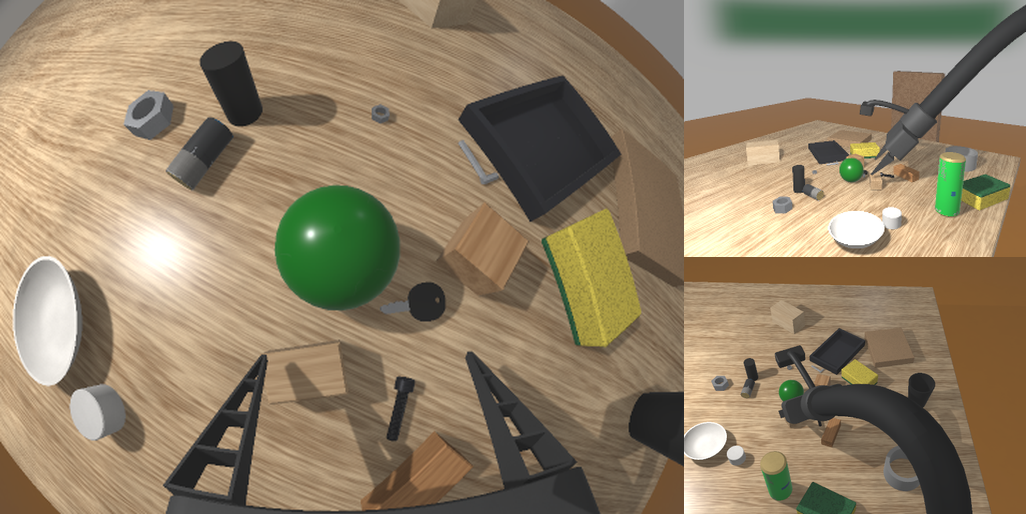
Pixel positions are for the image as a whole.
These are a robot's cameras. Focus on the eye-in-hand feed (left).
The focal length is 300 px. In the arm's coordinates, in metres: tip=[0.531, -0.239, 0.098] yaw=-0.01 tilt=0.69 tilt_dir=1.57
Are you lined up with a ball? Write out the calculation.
Ball: pixel (337, 247)
Where the gripper would land if it went straight down: (363, 351)
Error right in the image ~ -0.017 m
Error up in the image ~ 0.051 m
Image right, in the arm's axes = (cos(yaw), sin(yaw)) = (cos(-0.01), sin(-0.01)) = (1.000, -0.010)
Image up, in the arm's axes = (-sin(yaw), cos(yaw)) = (0.010, 1.000)
Move = error right * image right + error up * image up = -0.017 * (1.000, -0.010) + 0.051 * (0.010, 1.000) = (-0.016, 0.051) m
Target = tip + move = (0.531, -0.239) + (-0.016, 0.051) = (0.515, -0.188) m
Length of the move = sqrt((-0.016)**2 + 0.051**2) = 0.053 m
Lined up (within 0.02 m)? 0.053 >= 0.02, so no
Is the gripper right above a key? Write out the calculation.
Key: pixel (420, 302)
Where the gripper would land if it went straight down: (363, 351)
Error right in the image ~ 0.037 m
Error up in the image ~ 0.030 m
Image right, in the arm's axes = (cos(yaw), sin(yaw)) = (cos(-0.01), sin(-0.01)) = (1.000, -0.010)
Image up, in the arm's axes = (-sin(yaw), cos(yaw)) = (0.010, 1.000)
Move = error right * image right + error up * image up = 0.037 * (1.000, -0.010) + 0.030 * (0.010, 1.000) = (0.037, 0.030) m
Target = tip + move = (0.531, -0.239) + (0.037, 0.030) = (0.568, -0.209) m
Length of the move = sqrt(0.037**2 + 0.030**2) = 0.048 m
Lined up (within 0.02 m)? 0.048 >= 0.02, so no
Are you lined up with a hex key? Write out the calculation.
Hex key: pixel (477, 167)
Where the gripper would land if it went straight down: (363, 351)
Error right in the image ~ 0.089 m
Error up in the image ~ 0.130 m
Image right, in the arm's axes = (cos(yaw), sin(yaw)) = (cos(-0.01), sin(-0.01)) = (1.000, -0.010)
Image up, in the arm's axes = (-sin(yaw), cos(yaw)) = (0.010, 1.000)
Move = error right * image right + error up * image up = 0.089 * (1.000, -0.010) + 0.130 * (0.010, 1.000) = (0.090, 0.129) m
Target = tip + move = (0.531, -0.239) + (0.090, 0.129) = (0.621, -0.110) m
Length of the move = sqrt(0.090**2 + 0.129**2) = 0.157 m
Lined up (within 0.02 m)? 0.157 >= 0.02, so no
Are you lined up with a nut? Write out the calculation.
Nut: pixel (380, 117)
Where the gripper would land if it went straight down: (363, 351)
Error right in the image ~ 0.016 m
Error up in the image ~ 0.166 m
Image right, in the arm's axes = (cos(yaw), sin(yaw)) = (cos(-0.01), sin(-0.01)) = (1.000, -0.010)
Image up, in the arm's axes = (-sin(yaw), cos(yaw)) = (0.010, 1.000)
Move = error right * image right + error up * image up = 0.016 * (1.000, -0.010) + 0.166 * (0.010, 1.000) = (0.018, 0.166) m
Target = tip + move = (0.531, -0.239) + (0.018, 0.166) = (0.549, -0.073) m
Length of the move = sqrt(0.018**2 + 0.166**2) = 0.167 m
Lined up (within 0.02 m)? 0.167 >= 0.02, so no
